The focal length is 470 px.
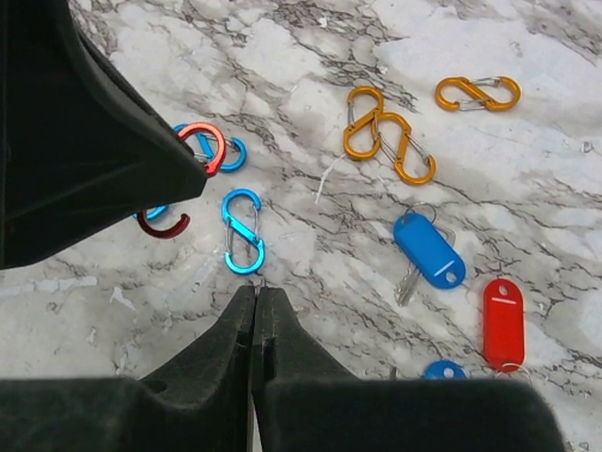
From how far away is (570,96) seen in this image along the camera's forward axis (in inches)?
11.82

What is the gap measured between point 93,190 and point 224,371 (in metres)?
0.093

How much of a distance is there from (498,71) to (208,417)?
0.319 metres

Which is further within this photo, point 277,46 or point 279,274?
point 277,46

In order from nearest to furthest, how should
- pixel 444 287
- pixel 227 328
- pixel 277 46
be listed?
pixel 227 328 → pixel 444 287 → pixel 277 46

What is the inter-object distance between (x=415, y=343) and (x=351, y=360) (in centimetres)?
3.5

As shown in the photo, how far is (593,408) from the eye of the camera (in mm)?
237

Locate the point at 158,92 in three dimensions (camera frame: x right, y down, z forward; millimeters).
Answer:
(-94, -88, 307)

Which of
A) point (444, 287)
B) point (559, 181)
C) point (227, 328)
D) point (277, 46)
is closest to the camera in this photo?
point (227, 328)

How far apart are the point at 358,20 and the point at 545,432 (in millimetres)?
330

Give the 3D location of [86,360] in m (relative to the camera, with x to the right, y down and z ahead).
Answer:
(-0.117, 0.073, 0.248)

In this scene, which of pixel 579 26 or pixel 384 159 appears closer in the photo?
pixel 384 159

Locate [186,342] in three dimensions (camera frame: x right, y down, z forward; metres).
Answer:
(-0.062, 0.063, 0.251)

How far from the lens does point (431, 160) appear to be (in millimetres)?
280

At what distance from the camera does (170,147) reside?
155 millimetres

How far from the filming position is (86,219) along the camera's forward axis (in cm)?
15.1

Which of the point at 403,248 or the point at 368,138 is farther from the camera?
the point at 368,138

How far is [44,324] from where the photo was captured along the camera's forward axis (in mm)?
255

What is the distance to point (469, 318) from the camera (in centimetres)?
25.3

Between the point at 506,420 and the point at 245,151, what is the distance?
264 millimetres

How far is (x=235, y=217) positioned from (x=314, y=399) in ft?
0.809

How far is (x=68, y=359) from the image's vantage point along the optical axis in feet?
0.816

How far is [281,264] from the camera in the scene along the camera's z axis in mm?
265
